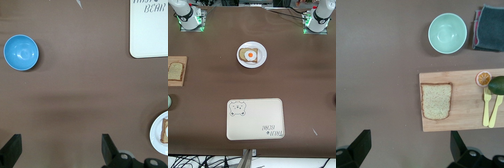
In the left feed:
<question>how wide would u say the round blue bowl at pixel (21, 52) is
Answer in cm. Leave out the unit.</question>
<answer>13.8</answer>
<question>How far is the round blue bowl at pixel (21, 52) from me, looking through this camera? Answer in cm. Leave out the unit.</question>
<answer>56.2</answer>
